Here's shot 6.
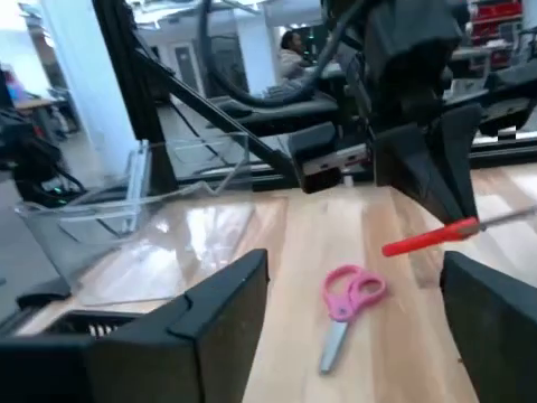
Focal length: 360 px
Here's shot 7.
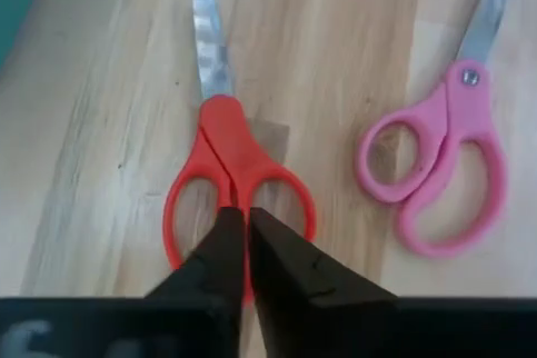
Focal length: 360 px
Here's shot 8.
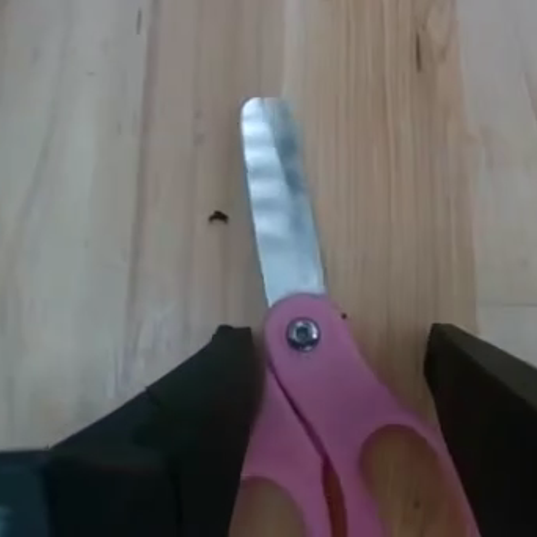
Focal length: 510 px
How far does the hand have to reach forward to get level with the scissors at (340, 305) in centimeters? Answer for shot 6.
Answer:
15.3 cm
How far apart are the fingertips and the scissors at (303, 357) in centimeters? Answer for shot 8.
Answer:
1.6 cm
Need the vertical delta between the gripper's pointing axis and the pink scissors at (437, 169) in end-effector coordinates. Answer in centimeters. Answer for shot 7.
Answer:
0.5 cm up
